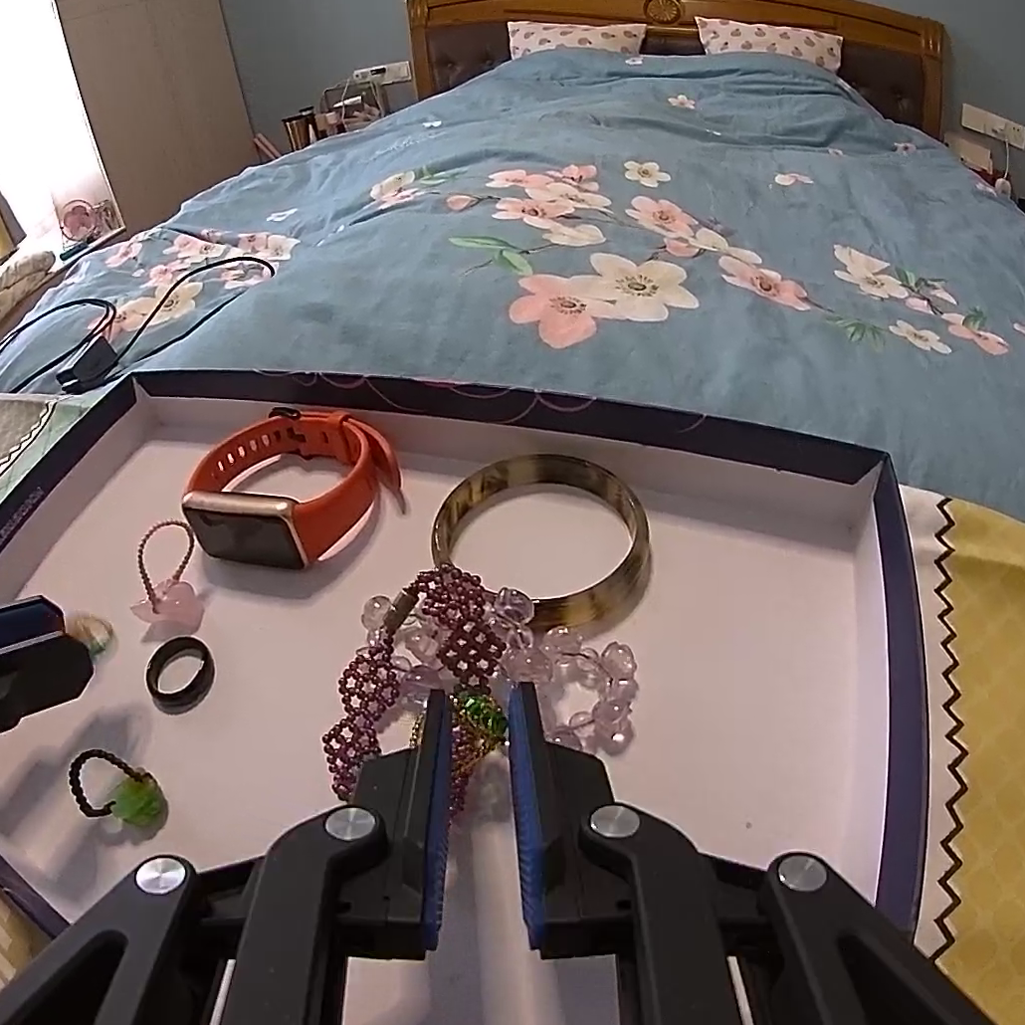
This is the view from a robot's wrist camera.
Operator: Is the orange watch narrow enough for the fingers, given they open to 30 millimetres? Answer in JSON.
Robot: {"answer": false}
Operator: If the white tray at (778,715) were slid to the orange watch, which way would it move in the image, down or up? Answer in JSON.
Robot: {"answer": "up"}
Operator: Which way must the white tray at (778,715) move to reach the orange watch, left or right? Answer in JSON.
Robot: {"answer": "left"}
